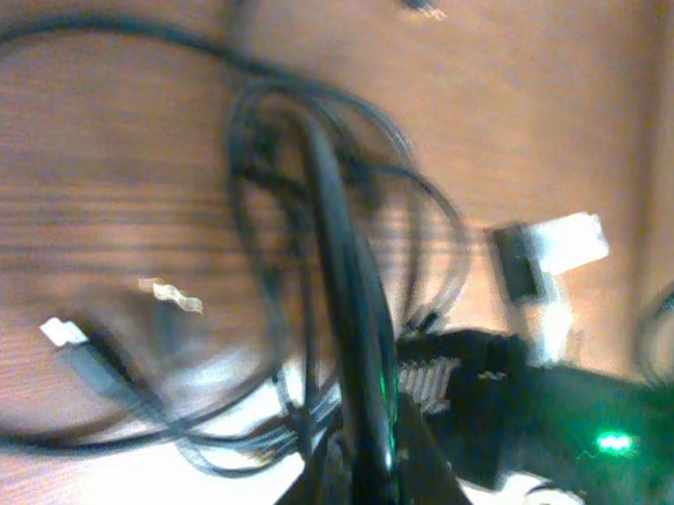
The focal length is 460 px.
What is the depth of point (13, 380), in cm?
15.9
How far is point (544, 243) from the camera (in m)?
0.227
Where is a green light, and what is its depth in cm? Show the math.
Position in the image: (614, 441)
Opposite edges: (597, 443), (633, 443)
Apparent span = 633 - 597 = 36 px
Physical span ~ 1.4 cm
Depth = focal length * physical span / apparent span = 460 * 1.4 / 36 = 17.9 cm
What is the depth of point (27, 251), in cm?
15.9
